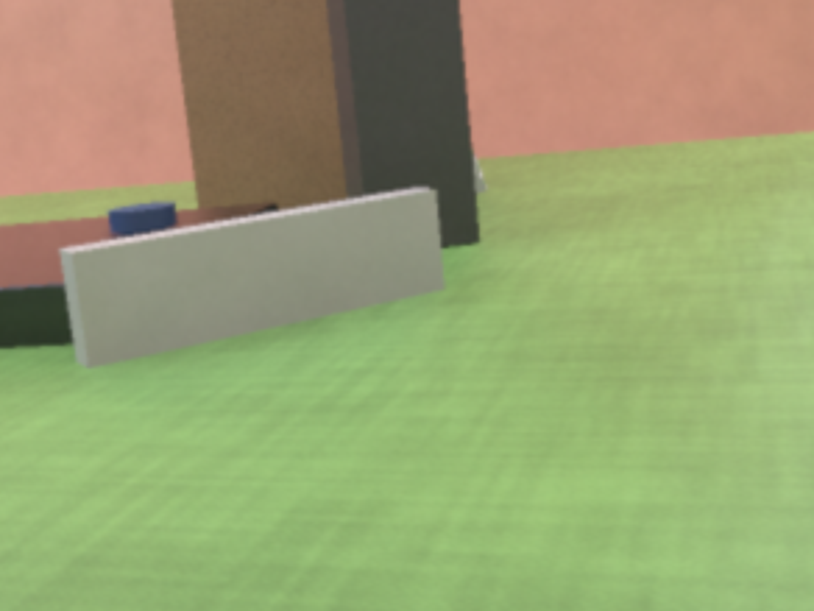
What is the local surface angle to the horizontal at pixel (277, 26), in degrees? Approx. 90 degrees
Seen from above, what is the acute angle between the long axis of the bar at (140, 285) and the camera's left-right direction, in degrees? Approx. 33 degrees
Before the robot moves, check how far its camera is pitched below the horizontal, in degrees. Approx. 12 degrees
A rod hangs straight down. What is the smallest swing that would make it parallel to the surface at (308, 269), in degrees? Approx. 0 degrees
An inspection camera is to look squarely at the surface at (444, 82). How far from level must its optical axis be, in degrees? Approx. 0 degrees
